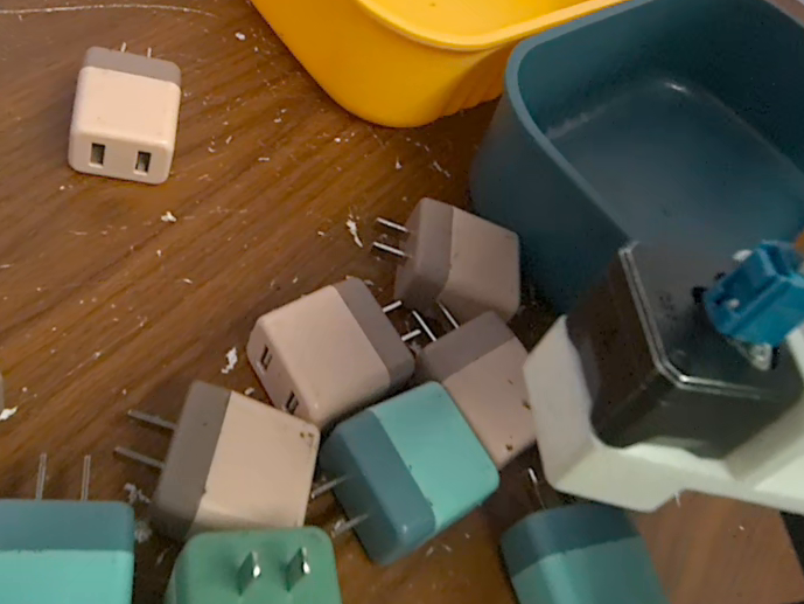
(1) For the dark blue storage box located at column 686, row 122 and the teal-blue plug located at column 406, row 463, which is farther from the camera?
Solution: the dark blue storage box
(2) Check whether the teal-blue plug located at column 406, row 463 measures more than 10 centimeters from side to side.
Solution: no
